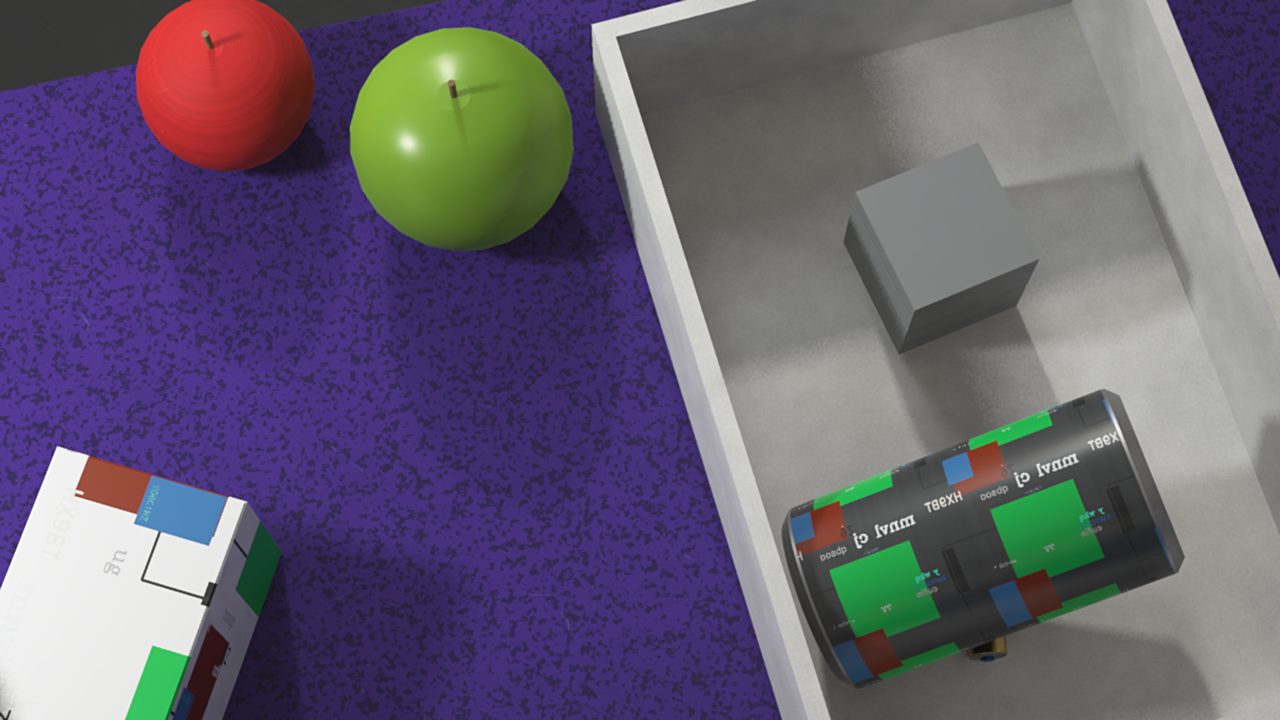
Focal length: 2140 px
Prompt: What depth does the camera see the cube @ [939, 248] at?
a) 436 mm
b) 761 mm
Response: b

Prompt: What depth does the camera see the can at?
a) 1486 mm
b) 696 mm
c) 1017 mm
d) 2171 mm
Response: b

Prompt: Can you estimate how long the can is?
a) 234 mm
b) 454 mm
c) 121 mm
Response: c

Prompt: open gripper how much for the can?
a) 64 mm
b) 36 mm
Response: a

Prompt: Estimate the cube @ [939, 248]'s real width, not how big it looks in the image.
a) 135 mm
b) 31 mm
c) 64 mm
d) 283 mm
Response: c

